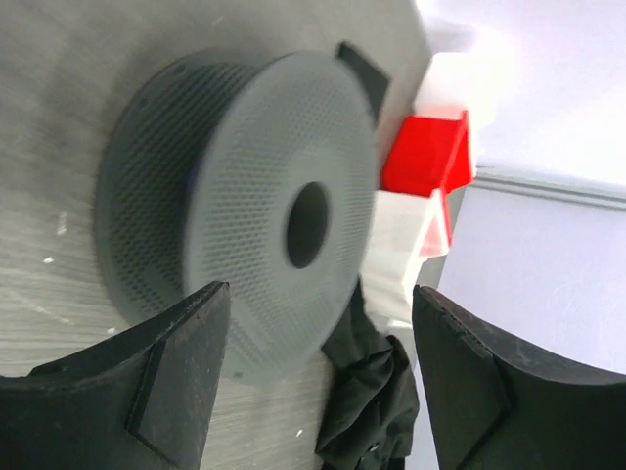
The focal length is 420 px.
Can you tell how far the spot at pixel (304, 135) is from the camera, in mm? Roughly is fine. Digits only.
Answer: 236
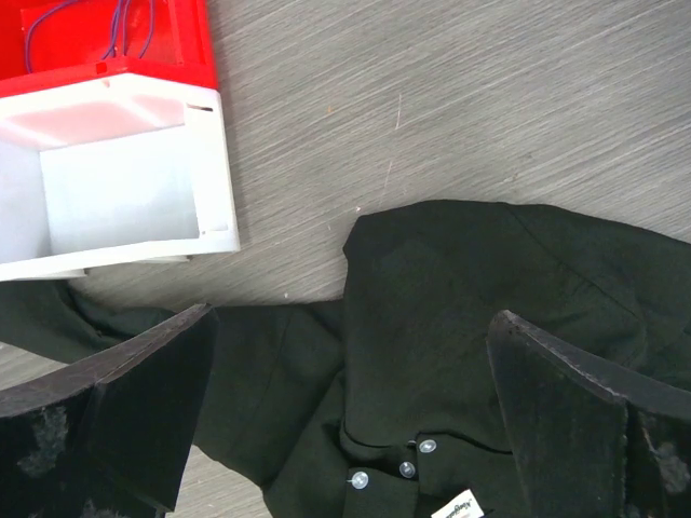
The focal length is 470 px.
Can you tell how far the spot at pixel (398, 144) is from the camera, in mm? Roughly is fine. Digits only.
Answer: 360
